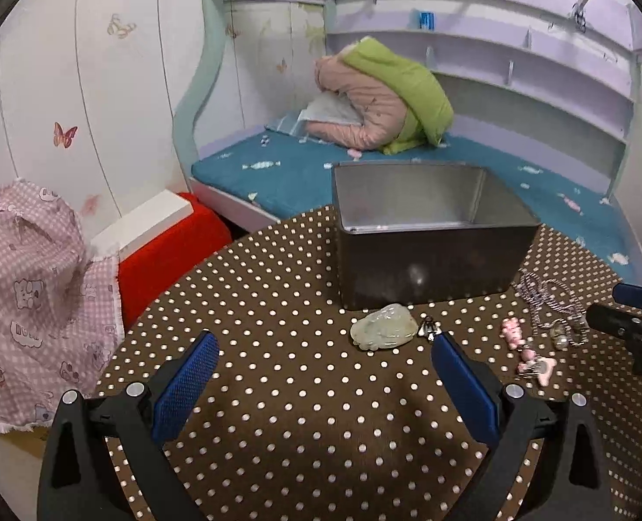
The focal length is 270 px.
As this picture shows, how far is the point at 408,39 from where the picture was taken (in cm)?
107.7

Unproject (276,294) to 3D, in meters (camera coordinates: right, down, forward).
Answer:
(-0.034, 0.026, 0.202)

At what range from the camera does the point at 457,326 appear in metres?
0.166

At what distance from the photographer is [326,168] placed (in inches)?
39.80

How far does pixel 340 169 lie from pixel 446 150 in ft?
3.914

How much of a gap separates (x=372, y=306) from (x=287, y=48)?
1.680 metres

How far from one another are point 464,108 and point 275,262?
1.544 metres

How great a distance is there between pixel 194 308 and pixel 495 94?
160.7 centimetres

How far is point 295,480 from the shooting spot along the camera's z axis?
0.342ft

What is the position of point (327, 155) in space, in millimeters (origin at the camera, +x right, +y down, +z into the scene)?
(27, -459, 1109)

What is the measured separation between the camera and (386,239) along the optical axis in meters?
0.142

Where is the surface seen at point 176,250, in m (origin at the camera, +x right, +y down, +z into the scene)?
(-0.578, -0.039, 0.958)

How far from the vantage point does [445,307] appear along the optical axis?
0.590ft

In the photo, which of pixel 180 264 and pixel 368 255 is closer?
pixel 368 255

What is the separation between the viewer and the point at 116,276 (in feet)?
2.500

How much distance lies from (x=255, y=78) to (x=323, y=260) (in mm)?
1449

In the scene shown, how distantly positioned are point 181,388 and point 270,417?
0.077m

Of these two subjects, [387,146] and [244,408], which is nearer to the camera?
[244,408]

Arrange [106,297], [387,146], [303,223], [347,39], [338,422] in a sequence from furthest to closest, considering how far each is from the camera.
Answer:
[347,39]
[387,146]
[106,297]
[303,223]
[338,422]

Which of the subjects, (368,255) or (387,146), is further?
(387,146)

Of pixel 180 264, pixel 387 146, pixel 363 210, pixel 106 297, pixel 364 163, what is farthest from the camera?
pixel 387 146

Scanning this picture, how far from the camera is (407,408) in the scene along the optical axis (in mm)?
131

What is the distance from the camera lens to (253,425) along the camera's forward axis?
12.9 cm
